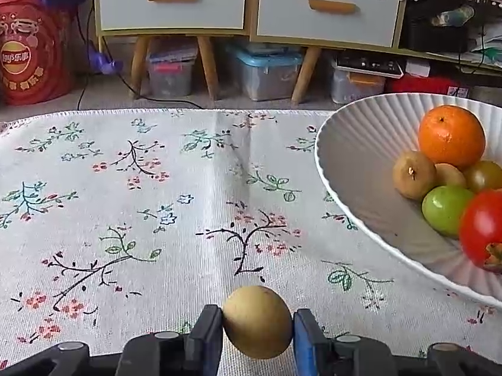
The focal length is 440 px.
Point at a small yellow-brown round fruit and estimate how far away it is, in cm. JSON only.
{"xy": [256, 321], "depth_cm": 13.8}
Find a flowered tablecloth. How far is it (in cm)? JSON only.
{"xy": [128, 219], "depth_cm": 23.4}
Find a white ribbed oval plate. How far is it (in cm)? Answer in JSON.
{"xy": [359, 172], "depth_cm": 23.0}
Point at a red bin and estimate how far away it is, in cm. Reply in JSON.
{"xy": [30, 54], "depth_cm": 103.0}
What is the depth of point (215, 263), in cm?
20.9
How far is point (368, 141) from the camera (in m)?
0.255
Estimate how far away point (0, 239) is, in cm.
21.4
